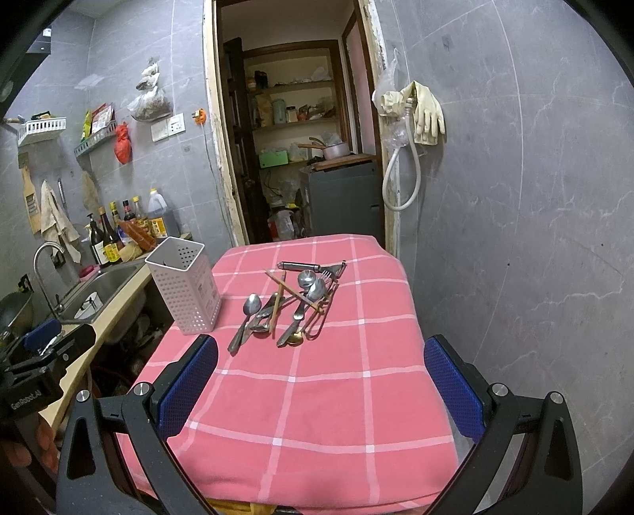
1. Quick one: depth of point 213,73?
710mm
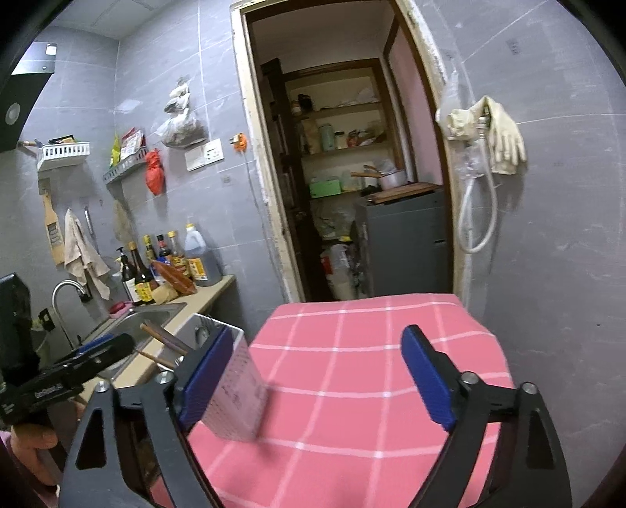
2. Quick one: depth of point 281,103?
1451mm
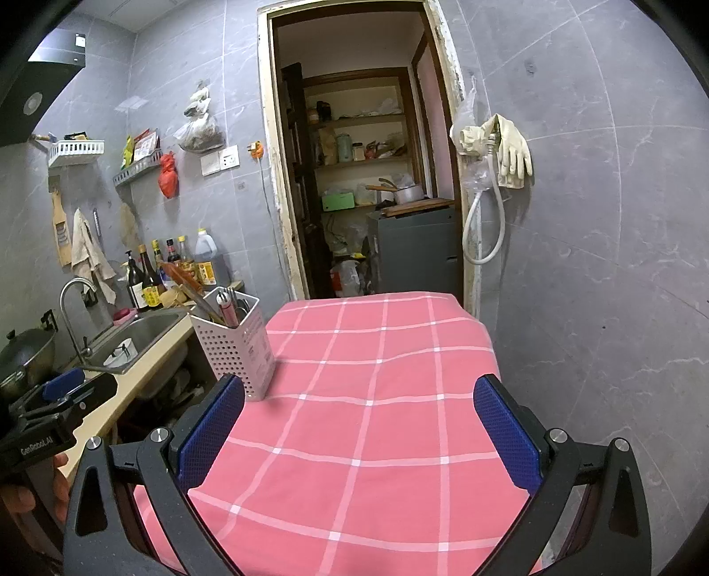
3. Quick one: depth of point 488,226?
940mm
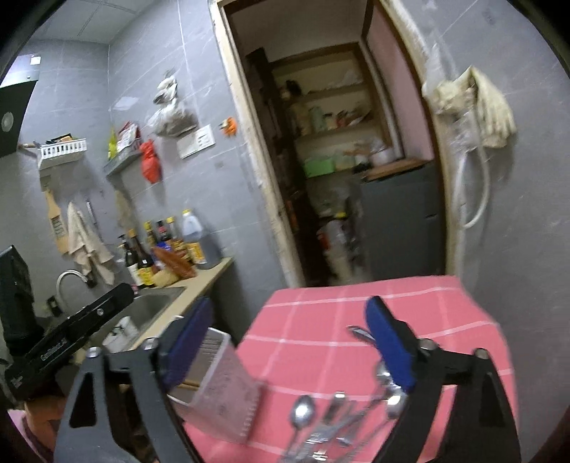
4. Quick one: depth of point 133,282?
877mm
